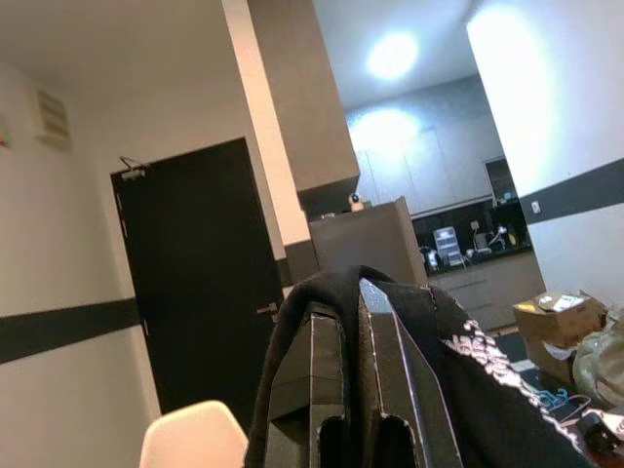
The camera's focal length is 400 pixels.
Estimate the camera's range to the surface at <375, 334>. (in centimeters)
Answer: ~8.1 centimeters
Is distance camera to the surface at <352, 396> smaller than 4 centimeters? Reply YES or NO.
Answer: NO
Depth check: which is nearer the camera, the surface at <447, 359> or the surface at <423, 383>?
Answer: the surface at <423, 383>
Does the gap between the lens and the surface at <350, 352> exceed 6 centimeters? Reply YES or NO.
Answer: YES
